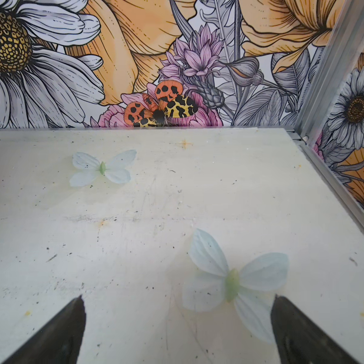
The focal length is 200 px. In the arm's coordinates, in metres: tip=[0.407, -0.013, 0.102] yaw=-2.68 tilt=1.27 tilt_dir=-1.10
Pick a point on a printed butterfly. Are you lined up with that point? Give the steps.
Printed butterfly: pixel (235, 277)
Spot straight below the gripper: (177, 354)
Gap right in the picture ≈ 0.058 m
Gap up in the picture ≈ 0.058 m
Picture right, in the arm's axes = (cos(yaw), sin(yaw)) = (cos(-2.68), sin(-2.68)) = (-0.895, -0.445)
Picture up, in the arm's axes = (-sin(yaw), cos(yaw)) = (0.445, -0.895)
Move = gap right × picture right + gap up × picture up = 0.058 × (-0.895, -0.445) + 0.058 × (0.445, -0.895) = (-0.026, -0.078) m
Goal = tip + move = (0.407, -0.013) + (-0.026, -0.078) = (0.381, -0.091) m
Length of the move = √((-0.026)² + (-0.078)²) = 0.082 m
Lined up (within 0.02 m)? 0.082 ≥ 0.02, so no
